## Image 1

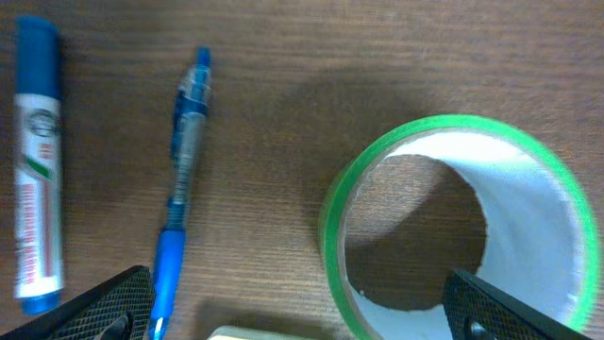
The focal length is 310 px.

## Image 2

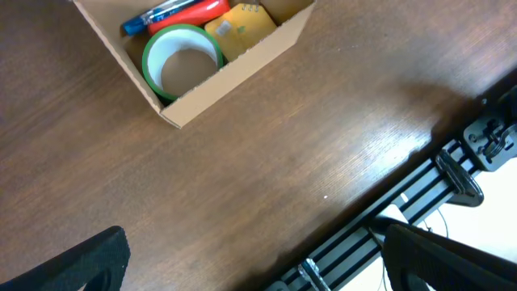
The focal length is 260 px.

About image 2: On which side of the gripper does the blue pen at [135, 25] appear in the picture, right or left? left
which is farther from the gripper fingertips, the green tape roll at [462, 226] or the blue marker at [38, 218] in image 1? blue marker
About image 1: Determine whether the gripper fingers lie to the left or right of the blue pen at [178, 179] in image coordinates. right
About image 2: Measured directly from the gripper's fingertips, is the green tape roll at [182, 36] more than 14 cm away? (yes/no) yes
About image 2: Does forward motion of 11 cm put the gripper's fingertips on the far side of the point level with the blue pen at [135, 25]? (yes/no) no
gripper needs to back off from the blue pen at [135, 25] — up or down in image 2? down
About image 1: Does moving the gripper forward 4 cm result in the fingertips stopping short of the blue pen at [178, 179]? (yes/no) yes
